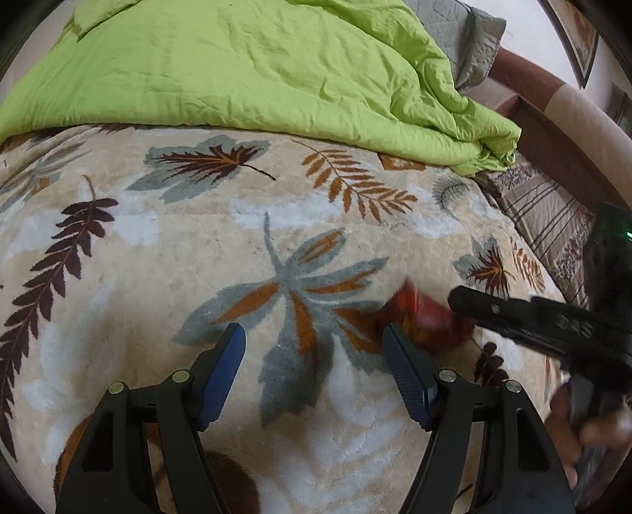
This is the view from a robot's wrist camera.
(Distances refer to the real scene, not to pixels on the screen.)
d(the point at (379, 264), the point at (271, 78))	322 millimetres.
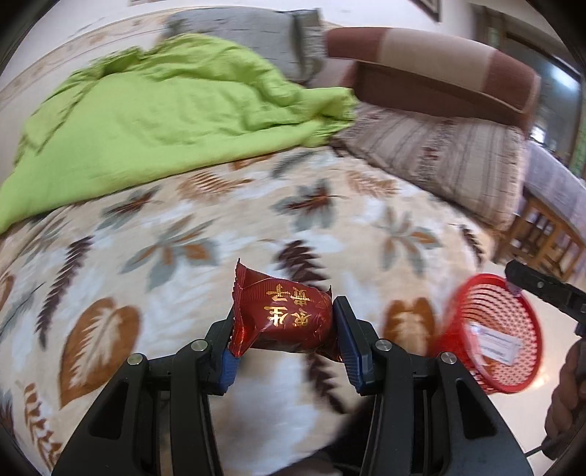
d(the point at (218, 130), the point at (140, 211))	333 millimetres.
